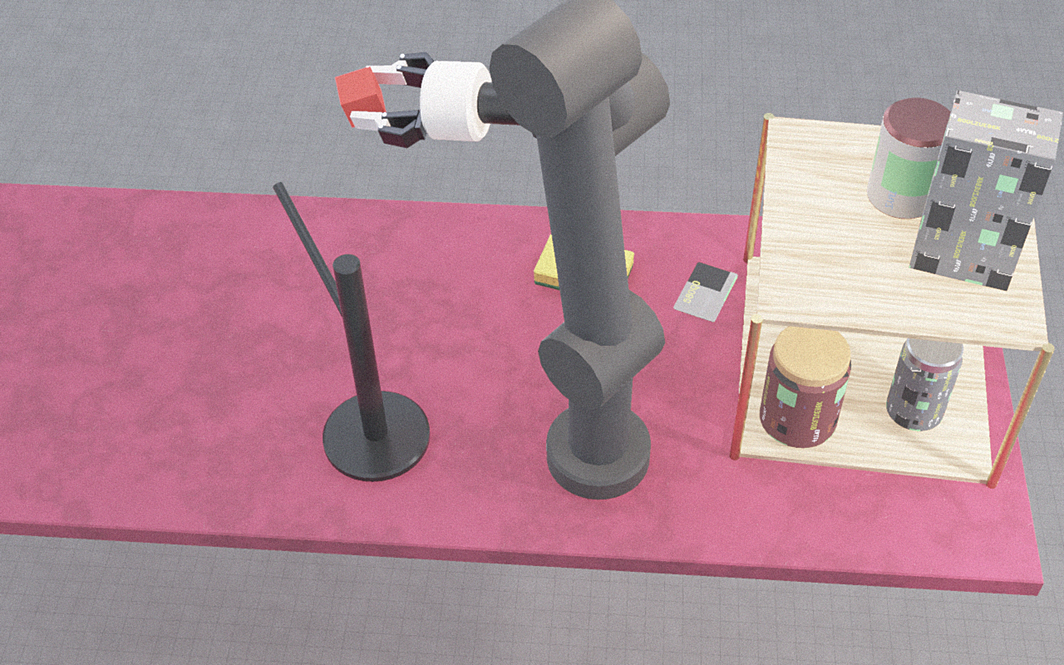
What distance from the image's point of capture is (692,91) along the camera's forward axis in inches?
118.69

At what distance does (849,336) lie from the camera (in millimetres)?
1679

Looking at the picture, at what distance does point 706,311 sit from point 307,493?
1.740 ft

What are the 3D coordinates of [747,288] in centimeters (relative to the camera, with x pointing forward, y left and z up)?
(173.1, -26.6, 5.5)

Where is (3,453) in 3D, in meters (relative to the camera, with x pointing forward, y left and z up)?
(1.598, 0.602, -0.138)

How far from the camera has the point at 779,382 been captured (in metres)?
1.507

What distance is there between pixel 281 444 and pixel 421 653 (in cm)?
69.6

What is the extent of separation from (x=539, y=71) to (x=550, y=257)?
618 millimetres

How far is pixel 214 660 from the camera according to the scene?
2.176 metres

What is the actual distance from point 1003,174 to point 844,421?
39.2 centimetres

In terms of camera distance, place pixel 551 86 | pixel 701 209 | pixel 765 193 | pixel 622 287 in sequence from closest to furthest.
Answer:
1. pixel 551 86
2. pixel 622 287
3. pixel 765 193
4. pixel 701 209

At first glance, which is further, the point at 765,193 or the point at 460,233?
the point at 460,233

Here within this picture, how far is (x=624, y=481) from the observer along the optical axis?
1524 mm

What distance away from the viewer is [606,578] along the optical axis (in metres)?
2.256

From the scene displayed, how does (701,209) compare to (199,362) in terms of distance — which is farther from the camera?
(701,209)

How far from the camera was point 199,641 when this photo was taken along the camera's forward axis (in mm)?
2197

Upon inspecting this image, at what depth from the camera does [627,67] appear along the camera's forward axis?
118.2 centimetres
